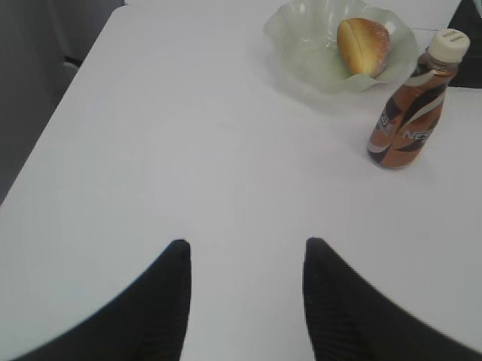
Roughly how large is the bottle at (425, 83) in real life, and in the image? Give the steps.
True span ≈ 16.3 cm
Opposite edges: (385, 166), (453, 29)
Span in the image = √((453 − 385)² + (166 − 29)²) = 153 px
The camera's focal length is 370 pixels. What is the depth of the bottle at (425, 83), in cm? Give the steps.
Depth = focal length × true span ÷ span in the image = 370 × 16.3 ÷ 153 = 39.4 cm
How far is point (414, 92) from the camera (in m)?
0.376
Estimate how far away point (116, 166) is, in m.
0.437
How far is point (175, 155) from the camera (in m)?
0.451
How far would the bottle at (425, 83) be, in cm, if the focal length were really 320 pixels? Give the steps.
Depth = focal length × true span ÷ span in the image = 320 × 16.3 ÷ 153 = 34.1 cm
